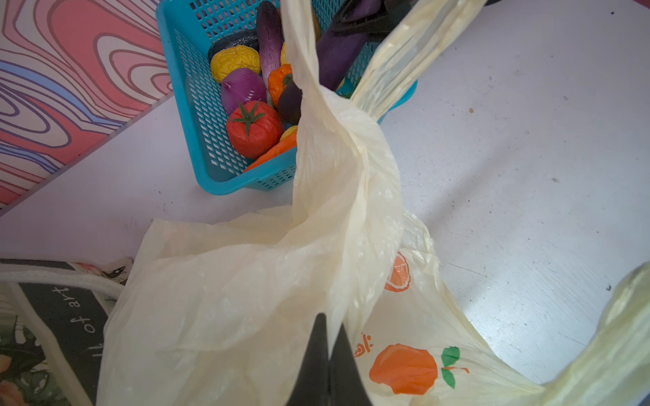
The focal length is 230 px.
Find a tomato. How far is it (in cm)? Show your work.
Pixel: (254, 126)
Edges: (237, 151), (270, 106)
Apparent span = √((270 - 237)² + (151 - 106)²) = 56 px
Real span ≈ 7.4 cm
Depth = focal length · real span / apparent span = 230 · 7.4 / 56 = 30.4 cm
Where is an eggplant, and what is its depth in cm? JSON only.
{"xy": [244, 37], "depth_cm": 39.8}
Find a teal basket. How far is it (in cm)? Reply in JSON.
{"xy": [193, 23], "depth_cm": 38.3}
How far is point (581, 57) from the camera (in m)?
0.34
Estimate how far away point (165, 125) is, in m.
0.42
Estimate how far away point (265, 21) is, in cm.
37.2
